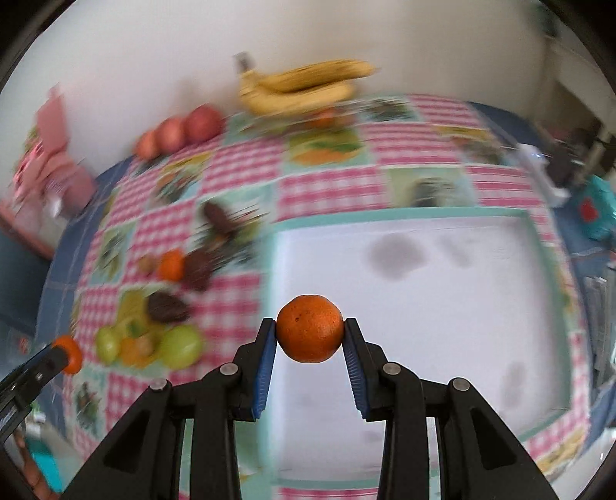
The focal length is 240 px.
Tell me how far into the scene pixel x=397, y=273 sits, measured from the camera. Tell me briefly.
Roughly 20.7 centimetres from the viewpoint.
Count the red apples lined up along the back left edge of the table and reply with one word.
Three
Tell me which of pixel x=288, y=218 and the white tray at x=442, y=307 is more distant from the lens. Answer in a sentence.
I'd go with pixel x=288, y=218.
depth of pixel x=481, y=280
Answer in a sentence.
Its depth is about 18.7 centimetres.
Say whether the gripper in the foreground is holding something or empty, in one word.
Holding
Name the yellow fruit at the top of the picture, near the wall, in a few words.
A bunch of bananas
